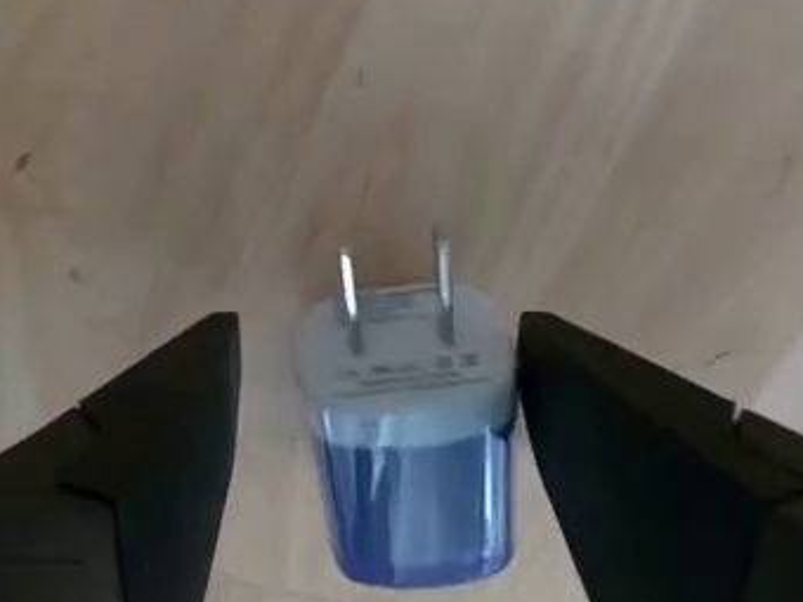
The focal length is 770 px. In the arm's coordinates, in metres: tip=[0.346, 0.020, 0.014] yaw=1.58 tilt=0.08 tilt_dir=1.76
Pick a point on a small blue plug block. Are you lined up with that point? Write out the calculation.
Small blue plug block: pixel (414, 433)
Going straight down, the gripper lands at: (377, 346)
Gap right in the picture ≈ 0.003 m
Gap up in the picture ≈ -0.006 m
Picture right, in the arm's axes = (cos(yaw), sin(yaw)) = (cos(1.58), sin(1.58)) = (-0.009, 1.000)
Picture up, in the arm's axes = (-sin(yaw), cos(yaw)) = (-1.000, -0.009)
Move = gap right × picture right + gap up × picture up = 0.003 × (-0.009, 1.000) + (-0.006) × (-1.000, -0.009) = (0.006, 0.003) m
New position = tip + move = (0.346, 0.020) + (0.006, 0.003) = (0.352, 0.023) m
Distance to move = √(0.006² + 0.003²) = 0.007 m
Lined up (within 0.02 m)? 0.007 < 0.02, so yes
